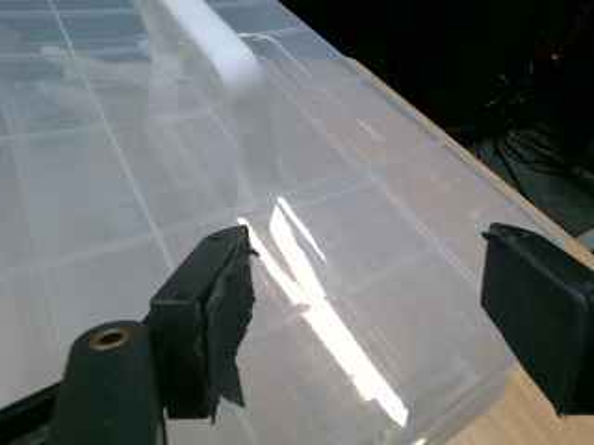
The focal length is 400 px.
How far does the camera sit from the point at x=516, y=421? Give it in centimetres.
27.5
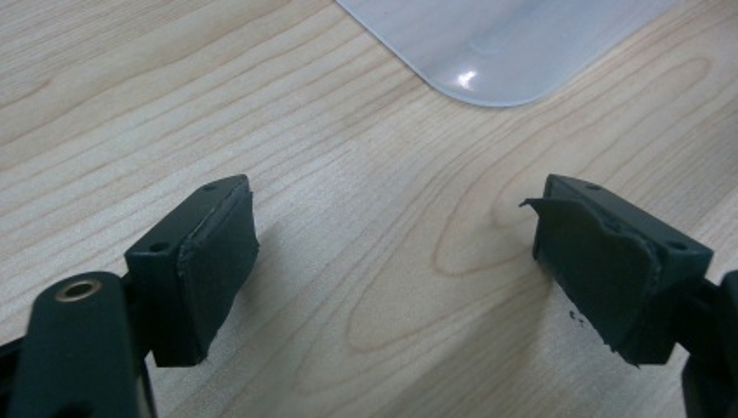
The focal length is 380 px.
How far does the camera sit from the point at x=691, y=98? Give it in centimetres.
13.1
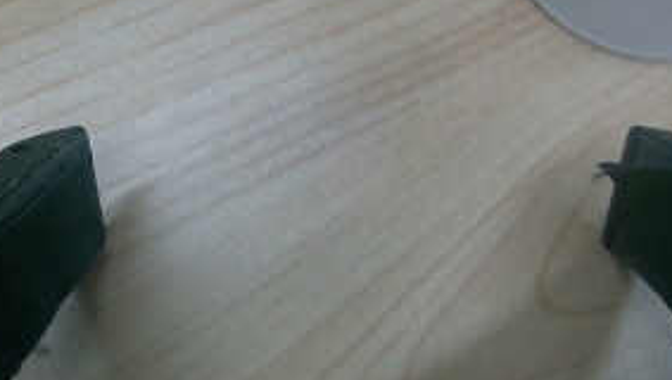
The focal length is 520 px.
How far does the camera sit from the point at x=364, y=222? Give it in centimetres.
10.0
